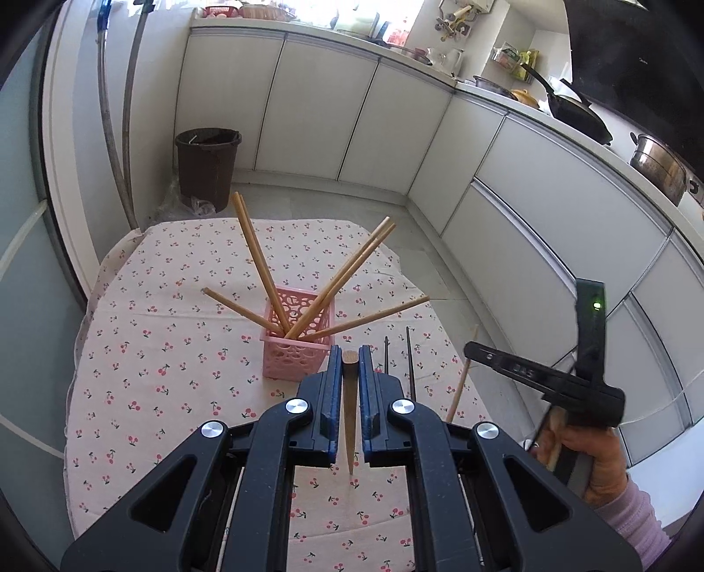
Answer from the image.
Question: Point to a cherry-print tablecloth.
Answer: column 167, row 352

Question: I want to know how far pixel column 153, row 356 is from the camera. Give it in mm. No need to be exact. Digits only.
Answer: 280

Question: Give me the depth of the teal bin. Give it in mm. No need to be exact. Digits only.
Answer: Not in view

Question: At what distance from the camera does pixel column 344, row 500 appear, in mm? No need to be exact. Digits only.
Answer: 238

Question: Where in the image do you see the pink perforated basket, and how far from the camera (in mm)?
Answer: column 297, row 359, 287 millimetres

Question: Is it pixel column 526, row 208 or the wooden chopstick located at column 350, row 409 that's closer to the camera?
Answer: wooden chopstick located at column 350, row 409

